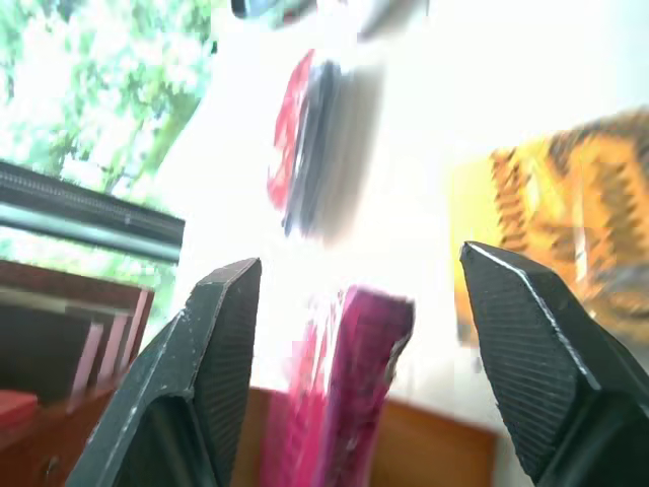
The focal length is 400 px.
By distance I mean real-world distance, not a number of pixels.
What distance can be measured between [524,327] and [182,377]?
5.9 centimetres

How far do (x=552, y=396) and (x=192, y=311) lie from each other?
62 mm

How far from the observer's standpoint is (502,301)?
81 mm

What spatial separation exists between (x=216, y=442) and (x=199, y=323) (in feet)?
0.07

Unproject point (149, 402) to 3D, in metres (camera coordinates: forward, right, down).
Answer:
(0.058, -0.025, 0.023)

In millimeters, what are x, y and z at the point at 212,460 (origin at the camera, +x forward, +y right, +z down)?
(65, -18, 35)

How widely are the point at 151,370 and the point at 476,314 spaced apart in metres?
0.07

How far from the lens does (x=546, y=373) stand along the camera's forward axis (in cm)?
6.6

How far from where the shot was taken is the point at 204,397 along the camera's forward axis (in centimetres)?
6.2

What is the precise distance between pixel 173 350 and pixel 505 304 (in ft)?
0.21

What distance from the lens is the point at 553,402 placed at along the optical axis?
0.210ft

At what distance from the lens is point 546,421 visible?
0.07m

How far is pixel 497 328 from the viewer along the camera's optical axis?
0.273ft

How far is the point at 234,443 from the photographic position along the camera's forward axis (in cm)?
7.6

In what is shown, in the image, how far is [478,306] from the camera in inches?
3.75

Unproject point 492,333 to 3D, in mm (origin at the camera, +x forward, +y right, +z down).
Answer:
(86, 36, 19)

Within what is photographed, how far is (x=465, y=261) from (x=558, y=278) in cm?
3.2

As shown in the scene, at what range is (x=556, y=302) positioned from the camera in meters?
0.07
